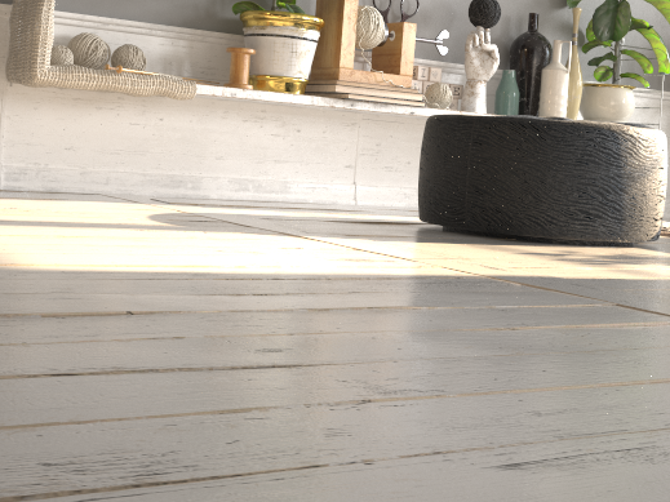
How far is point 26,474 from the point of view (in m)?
0.75

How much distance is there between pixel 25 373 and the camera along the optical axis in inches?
40.7

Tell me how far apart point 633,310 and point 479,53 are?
2816mm

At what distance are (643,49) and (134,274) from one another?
155 inches

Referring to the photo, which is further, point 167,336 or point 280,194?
point 280,194

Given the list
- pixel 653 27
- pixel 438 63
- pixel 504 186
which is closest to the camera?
pixel 504 186

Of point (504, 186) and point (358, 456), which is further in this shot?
point (504, 186)

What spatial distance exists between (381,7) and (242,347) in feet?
11.1

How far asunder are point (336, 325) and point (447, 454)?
575 mm

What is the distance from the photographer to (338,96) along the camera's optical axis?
4.05m

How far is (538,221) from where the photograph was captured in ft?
10.0

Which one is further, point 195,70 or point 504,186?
point 195,70

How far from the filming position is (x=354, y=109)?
4.06 metres

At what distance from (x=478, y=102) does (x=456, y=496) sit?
382cm

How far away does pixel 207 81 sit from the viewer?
155 inches

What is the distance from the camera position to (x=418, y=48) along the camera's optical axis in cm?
454

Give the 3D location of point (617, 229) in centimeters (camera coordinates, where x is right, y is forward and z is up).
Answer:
(77, 310, 6)

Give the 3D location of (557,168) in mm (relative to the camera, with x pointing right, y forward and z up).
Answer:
(596, 3038, 221)

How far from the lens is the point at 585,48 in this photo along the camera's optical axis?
4.90m

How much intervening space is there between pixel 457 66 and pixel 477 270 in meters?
2.54

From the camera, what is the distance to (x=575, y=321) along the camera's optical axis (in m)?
1.61

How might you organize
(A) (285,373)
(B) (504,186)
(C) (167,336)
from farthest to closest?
(B) (504,186) > (C) (167,336) > (A) (285,373)

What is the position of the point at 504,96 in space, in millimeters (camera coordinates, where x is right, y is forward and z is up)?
(686, 4575, 627)
